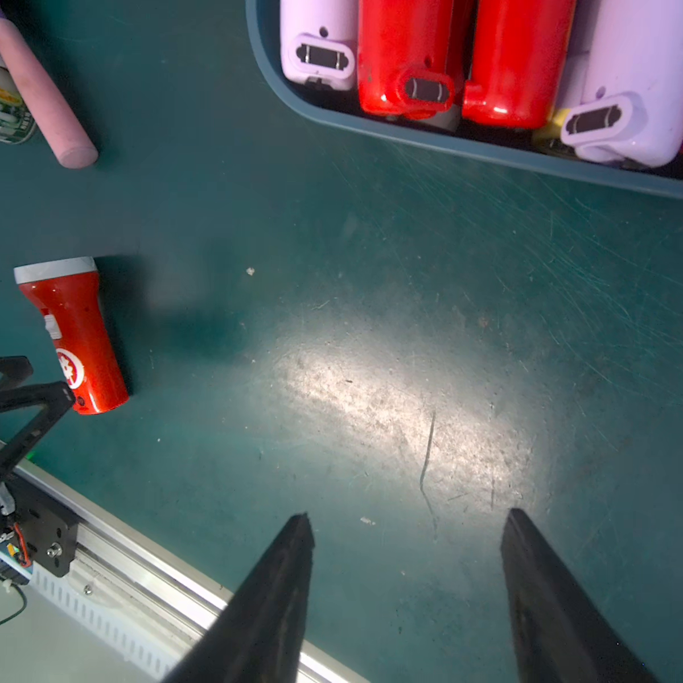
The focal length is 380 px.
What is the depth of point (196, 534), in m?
0.336
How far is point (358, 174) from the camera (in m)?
0.243
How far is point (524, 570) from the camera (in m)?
0.080
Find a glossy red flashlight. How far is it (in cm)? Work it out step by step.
Pixel: (60, 286)
Endpoints: (53, 261), (90, 414)
Size in the image = √((90 − 53)² + (414 − 261)²) = 157 px
True size ≈ 11.2 cm
Depth = focal length × true size / size in the image = 380 × 11.2 / 157 = 27.1 cm
